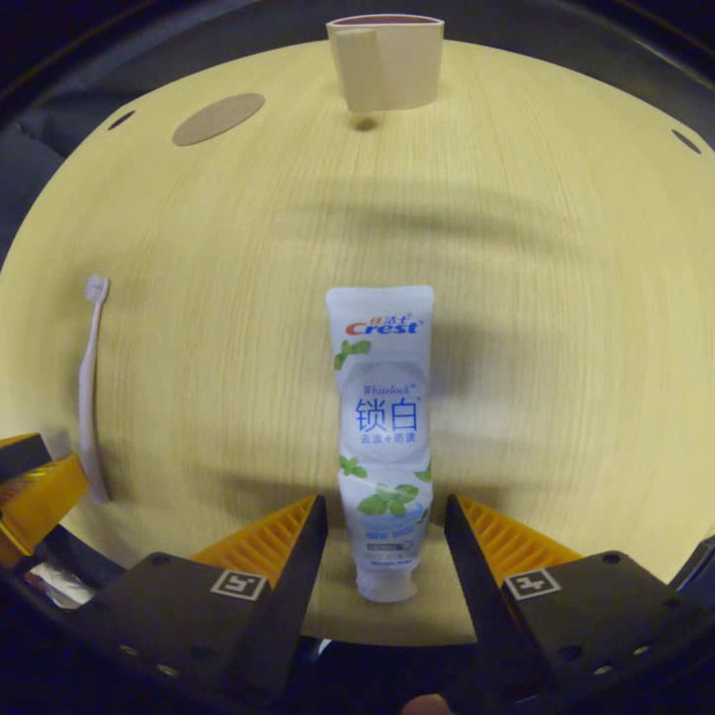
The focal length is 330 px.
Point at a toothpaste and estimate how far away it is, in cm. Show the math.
Pixel: (382, 437)
Endpoints: (338, 444), (429, 444)
Size in the image = 429 − 338 = 91 px
Real size ≈ 3.3 cm
Depth = focal length × real size / size in the image = 330 × 3.3 / 91 = 12.0 cm
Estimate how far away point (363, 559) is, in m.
0.119
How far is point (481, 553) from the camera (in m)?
0.089
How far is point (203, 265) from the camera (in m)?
0.142
